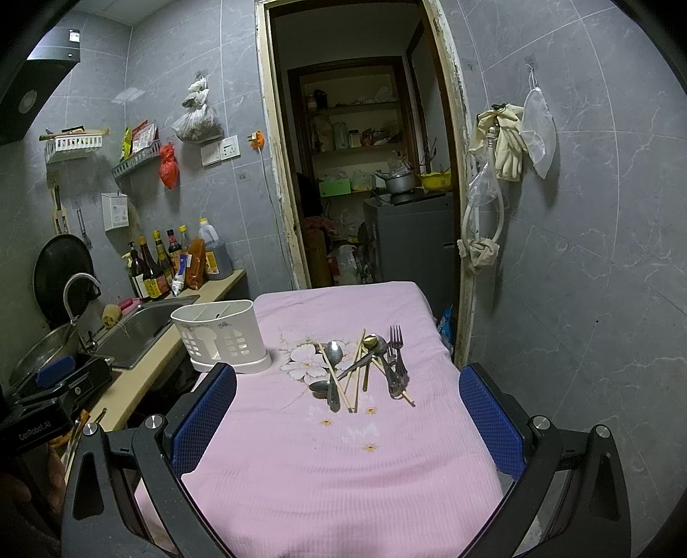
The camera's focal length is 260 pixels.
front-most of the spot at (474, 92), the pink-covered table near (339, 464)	the pink-covered table near (339, 464)
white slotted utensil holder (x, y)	(221, 335)
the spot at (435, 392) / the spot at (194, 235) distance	108.6 centimeters
